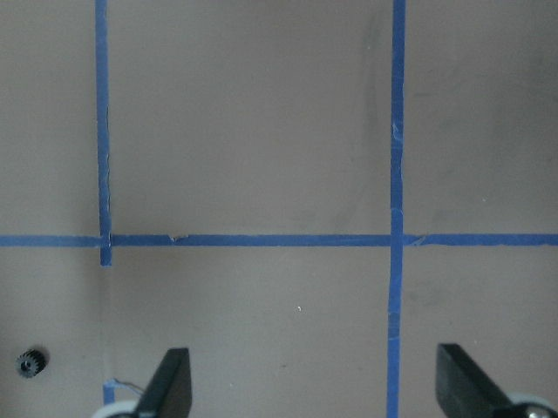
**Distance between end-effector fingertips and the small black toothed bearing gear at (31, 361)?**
30.1 cm.

